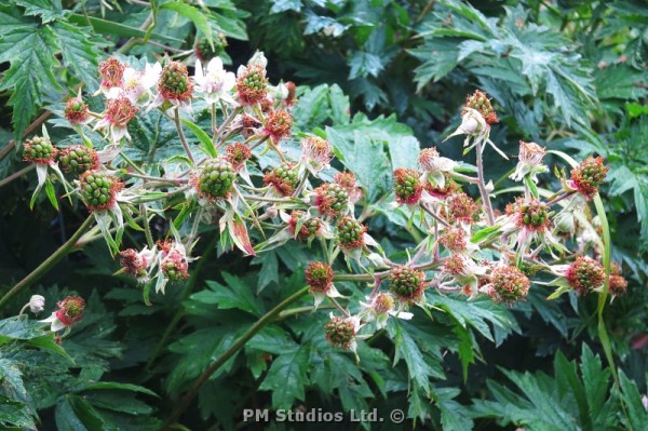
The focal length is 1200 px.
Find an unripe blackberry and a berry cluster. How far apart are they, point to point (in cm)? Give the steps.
Unripe blackberry: pixel (589, 176), depth ≈ 48.2 cm
Berry cluster: pixel (216, 178), depth ≈ 44.6 cm
Gap in the image plane ≈ 14.6 cm
Depth gap = 48.2 − 44.6 = 3.6 cm
Straight-line distance = √(gap in the image plane² + depth gap²) = √(14.6² + 3.6²) = 15.0 cm
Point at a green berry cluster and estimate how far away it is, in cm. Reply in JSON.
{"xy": [406, 283], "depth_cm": 47.9}
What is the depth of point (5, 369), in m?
0.477
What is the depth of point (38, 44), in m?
0.540
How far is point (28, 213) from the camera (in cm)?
68.7
